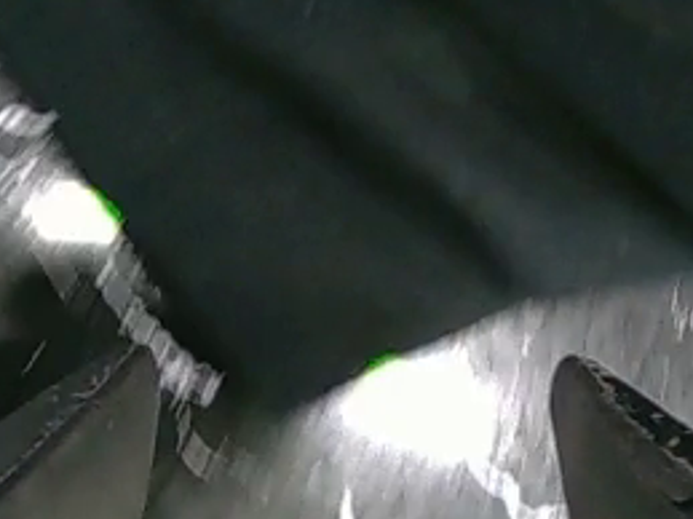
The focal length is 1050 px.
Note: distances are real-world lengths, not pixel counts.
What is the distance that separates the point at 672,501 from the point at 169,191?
9.4 centimetres

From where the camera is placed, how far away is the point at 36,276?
0.156 meters

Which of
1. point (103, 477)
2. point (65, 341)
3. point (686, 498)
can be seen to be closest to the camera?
point (686, 498)

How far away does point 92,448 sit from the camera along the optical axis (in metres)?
0.121

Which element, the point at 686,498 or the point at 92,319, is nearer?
the point at 686,498

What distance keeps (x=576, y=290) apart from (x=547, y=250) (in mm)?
17

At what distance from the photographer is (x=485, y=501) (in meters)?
0.190

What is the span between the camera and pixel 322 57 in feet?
0.523

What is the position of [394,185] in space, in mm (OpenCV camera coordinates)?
(8, -12, 171)

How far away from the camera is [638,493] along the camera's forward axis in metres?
0.111

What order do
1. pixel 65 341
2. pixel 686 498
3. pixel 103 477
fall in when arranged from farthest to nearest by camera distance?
pixel 65 341, pixel 103 477, pixel 686 498

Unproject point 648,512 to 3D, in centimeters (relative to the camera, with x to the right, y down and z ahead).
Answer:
(3.1, 2.6, 10.7)

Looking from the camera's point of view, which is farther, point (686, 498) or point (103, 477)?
point (103, 477)

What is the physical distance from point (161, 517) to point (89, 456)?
0.049 m

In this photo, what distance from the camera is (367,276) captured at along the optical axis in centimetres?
17.8

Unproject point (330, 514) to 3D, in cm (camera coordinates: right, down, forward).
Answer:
(-0.3, 4.3, 17.8)

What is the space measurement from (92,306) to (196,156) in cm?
2.8

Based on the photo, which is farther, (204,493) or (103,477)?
(204,493)

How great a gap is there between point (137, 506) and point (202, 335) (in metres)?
0.032

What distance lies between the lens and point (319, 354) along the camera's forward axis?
175mm

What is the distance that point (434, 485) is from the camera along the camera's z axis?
0.186m

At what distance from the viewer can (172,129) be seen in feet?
0.532

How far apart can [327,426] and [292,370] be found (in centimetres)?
1.2
